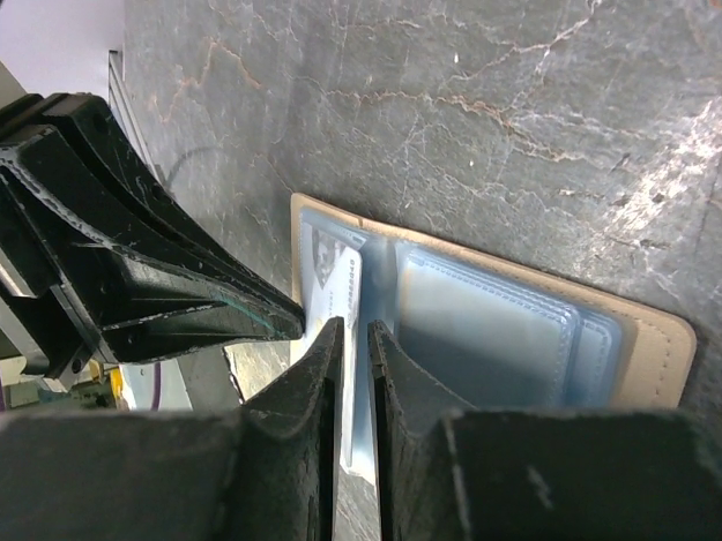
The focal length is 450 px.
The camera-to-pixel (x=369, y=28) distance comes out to 15 cm.
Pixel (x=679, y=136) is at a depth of 8 cm.
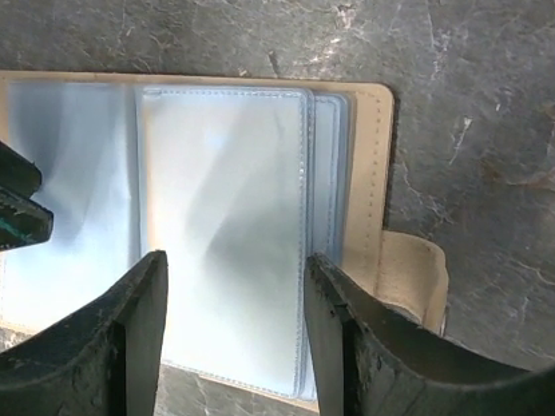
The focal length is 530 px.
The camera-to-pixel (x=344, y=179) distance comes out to 15 cm.
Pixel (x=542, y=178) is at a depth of 13 cm.
